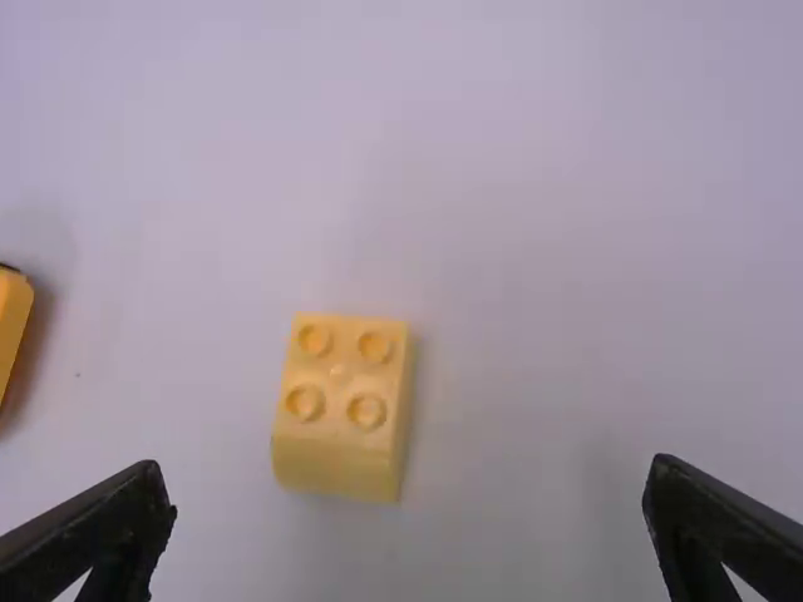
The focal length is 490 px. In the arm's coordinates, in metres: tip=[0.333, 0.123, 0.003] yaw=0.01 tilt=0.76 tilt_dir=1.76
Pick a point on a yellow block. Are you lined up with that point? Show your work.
Yellow block: at (339, 442)
Going straight down, the gripper lands at: (433, 477)
Offset right in the picture ≈ -0.021 m
Offset up in the picture ≈ 0.009 m
Picture right, in the arm's axes = (cos(yaw), sin(yaw)) = (cos(0.01), sin(0.01)) = (1.000, 0.010)
Picture up, in the arm's axes = (-sin(yaw), cos(yaw)) = (-0.010, 1.000)
Move = offset right · picture right + offset up · picture up = -0.021 · (1.000, 0.010) + 0.009 · (-0.010, 1.000) = (-0.021, 0.009) m
New position = tip + move = (0.333, 0.123) + (-0.021, 0.009) = (0.312, 0.132) m
Length of the move = √((-0.021)² + 0.009²) = 0.023 m
Lined up (within 0.02 m)? 0.023 ≥ 0.02, so no
